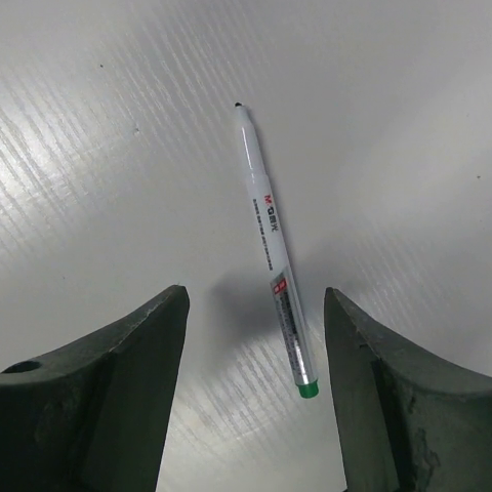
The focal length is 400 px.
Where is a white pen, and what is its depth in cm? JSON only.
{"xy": [283, 286], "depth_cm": 17.1}
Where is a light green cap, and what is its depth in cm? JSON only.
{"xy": [308, 390], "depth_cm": 17.8}
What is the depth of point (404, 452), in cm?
6.1
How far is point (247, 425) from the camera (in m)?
0.184
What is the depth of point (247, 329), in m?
0.178
